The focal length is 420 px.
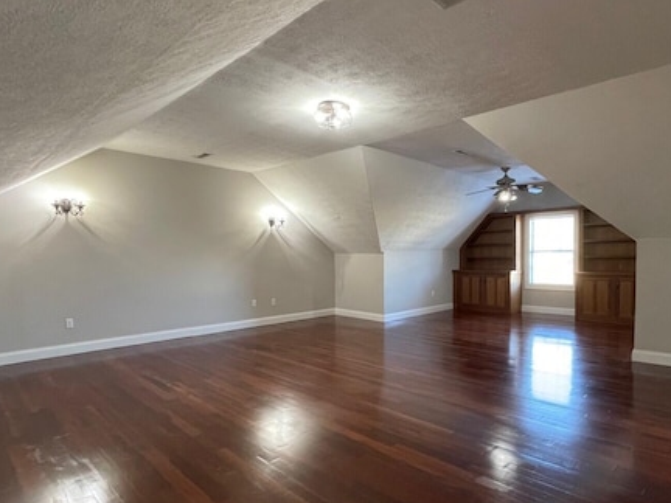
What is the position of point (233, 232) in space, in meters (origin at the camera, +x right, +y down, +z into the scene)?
(-1.58, -0.28, 6.78)

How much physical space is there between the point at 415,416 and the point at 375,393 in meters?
0.61

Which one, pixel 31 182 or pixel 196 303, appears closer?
pixel 31 182

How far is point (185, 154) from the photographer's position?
573 cm

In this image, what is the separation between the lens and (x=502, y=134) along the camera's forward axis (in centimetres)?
402

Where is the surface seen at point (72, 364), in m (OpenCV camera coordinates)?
(-2.93, 1.27, 4.81)

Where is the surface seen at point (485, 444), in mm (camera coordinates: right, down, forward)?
(956, 1232, 2573)

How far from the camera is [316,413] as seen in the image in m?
3.18

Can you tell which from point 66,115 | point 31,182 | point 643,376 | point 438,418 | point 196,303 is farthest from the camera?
point 196,303

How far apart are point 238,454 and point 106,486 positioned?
2.29 feet

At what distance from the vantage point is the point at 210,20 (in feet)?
4.52

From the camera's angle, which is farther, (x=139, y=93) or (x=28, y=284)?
(x=28, y=284)

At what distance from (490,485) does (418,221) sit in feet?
17.3

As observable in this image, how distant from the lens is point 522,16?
2274 millimetres

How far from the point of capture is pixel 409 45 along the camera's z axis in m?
2.64

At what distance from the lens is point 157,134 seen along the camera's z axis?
188 inches

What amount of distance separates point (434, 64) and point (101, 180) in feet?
14.6

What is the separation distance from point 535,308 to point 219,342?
6.04m

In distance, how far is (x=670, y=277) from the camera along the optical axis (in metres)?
4.23

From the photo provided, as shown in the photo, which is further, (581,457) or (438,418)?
(438,418)

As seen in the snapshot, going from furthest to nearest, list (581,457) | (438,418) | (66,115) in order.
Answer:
(438,418)
(581,457)
(66,115)

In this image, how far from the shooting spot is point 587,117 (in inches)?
135

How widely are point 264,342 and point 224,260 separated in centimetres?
159
